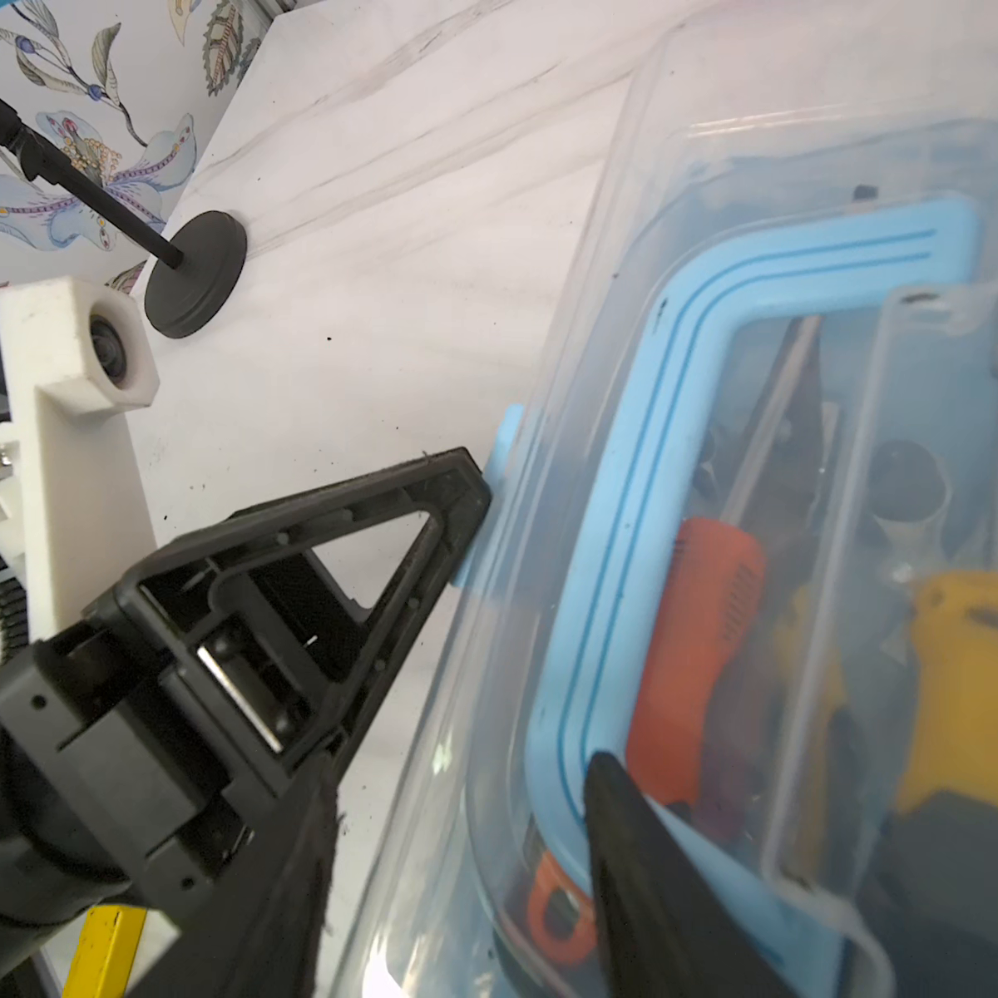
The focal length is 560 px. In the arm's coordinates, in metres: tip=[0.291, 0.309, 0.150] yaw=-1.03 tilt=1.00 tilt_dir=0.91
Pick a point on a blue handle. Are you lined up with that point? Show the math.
Blue handle: pixel (630, 433)
Going straight down, the gripper lands at: (638, 766)
Gap right in the picture ≈ 0.036 m
Gap up in the picture ≈ 0.061 m
Picture right, in the arm's axes = (cos(yaw), sin(yaw)) = (cos(-1.03), sin(-1.03)) = (0.515, -0.857)
Picture up, in the arm's axes = (-sin(yaw), cos(yaw)) = (0.857, 0.515)
Move = gap right × picture right + gap up × picture up = 0.036 × (0.515, -0.857) + 0.061 × (0.857, 0.515) = (0.071, 0.001) m
New position = tip + move = (0.291, 0.309) + (0.071, 0.001) = (0.362, 0.310) m
Distance to move = √(0.071² + 0.001²) = 0.071 m
Lined up (within 0.02 m)? 0.071 ≥ 0.02, so no
